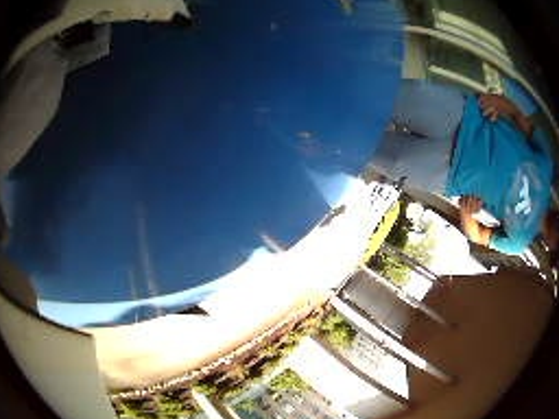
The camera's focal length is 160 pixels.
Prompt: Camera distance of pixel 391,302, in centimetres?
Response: roughly 633.5 cm

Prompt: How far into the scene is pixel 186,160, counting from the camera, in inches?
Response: roughly 4.1 in

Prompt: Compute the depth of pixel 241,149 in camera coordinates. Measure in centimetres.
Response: roughly 13.2 cm

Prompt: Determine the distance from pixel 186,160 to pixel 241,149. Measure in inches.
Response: roughly 1.8 in

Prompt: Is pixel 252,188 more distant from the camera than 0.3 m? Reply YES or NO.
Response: NO

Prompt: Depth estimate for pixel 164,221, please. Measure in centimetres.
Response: roughly 11.3 cm

